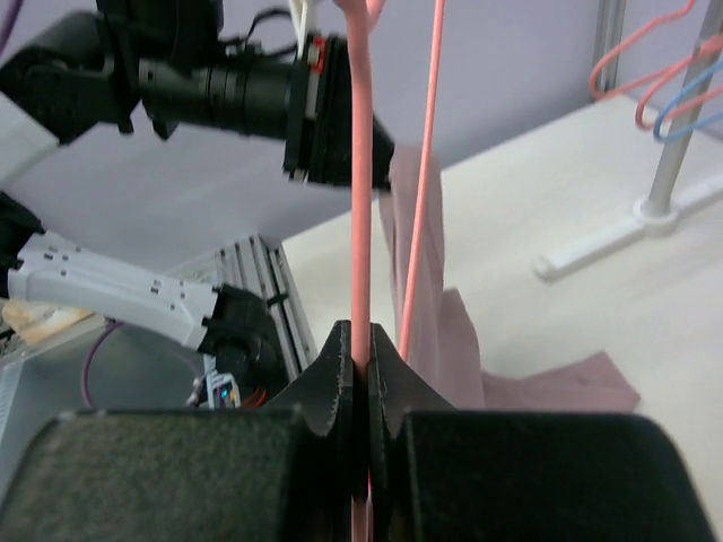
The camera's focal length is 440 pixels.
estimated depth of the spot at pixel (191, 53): 283 mm
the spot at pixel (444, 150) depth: 855 mm
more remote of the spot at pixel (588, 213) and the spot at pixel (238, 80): The spot at pixel (588, 213)
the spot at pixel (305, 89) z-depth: 285 mm
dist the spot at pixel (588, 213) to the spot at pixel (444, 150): 306 mm
